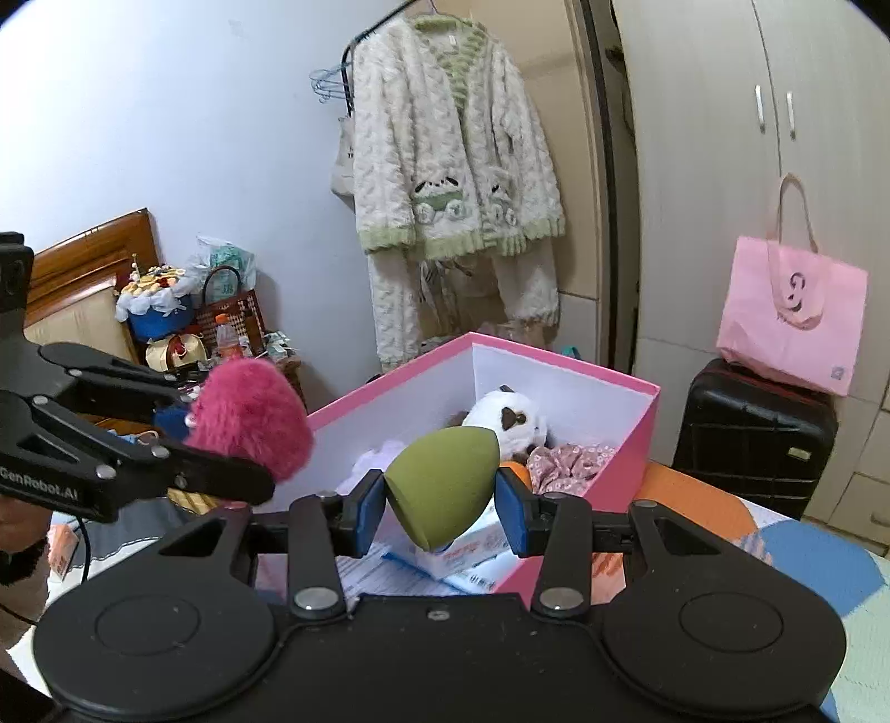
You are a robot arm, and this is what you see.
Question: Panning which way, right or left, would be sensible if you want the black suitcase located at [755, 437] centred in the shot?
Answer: right

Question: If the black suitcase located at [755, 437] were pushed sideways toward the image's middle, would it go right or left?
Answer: left

